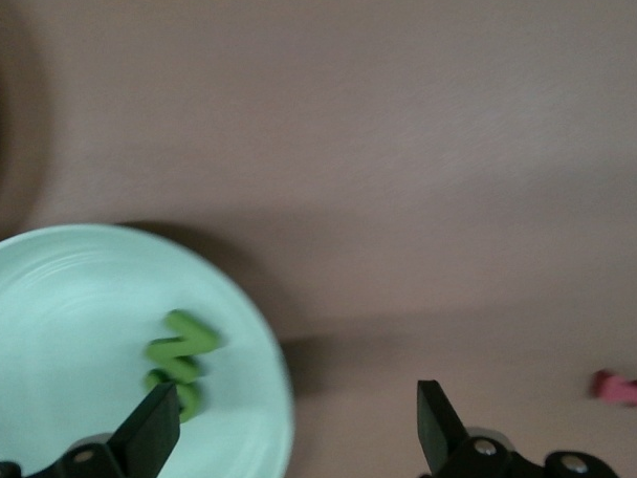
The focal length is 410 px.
Measured from the camera, the spot at pixel (23, 90) is 8.4in away.
Between the spot at pixel (464, 300) and the spot at pixel (479, 451), the one that lies farther from the camera is the spot at pixel (464, 300).
Going straight from the spot at pixel (464, 300) to the spot at pixel (460, 240) covers 1.4in.
Taking depth into account, the spot at pixel (479, 451) and the spot at pixel (365, 339) are 5.2in apart.
The z-distance from the camera to the spot at pixel (400, 454) is 9.4in.
The photo places the spot at pixel (365, 339) at a depth of 9.1in.
The scene depth at the spot at pixel (313, 396) is 9.3in.
Seen from the camera, the spot at pixel (460, 240) lies at a depth of 8.8in.
